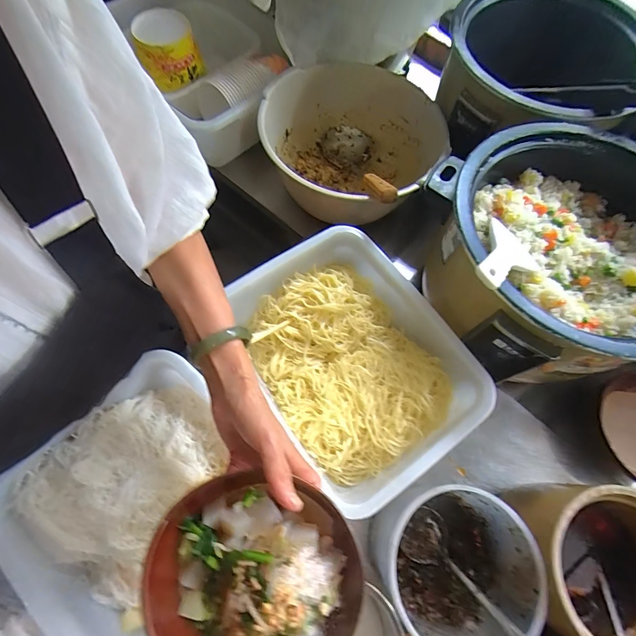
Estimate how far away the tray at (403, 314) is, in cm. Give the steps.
Edge pixels: (264, 263), (430, 469)
Real span: about 37.1 cm
Apparent span = sqrt((430 - 264)^2 + (469 - 263)^2) = 265 px
Focal length: about 360 px
Distance = focal length * real span / apparent span = 360 * 37.1 / 265 = 50.4 cm
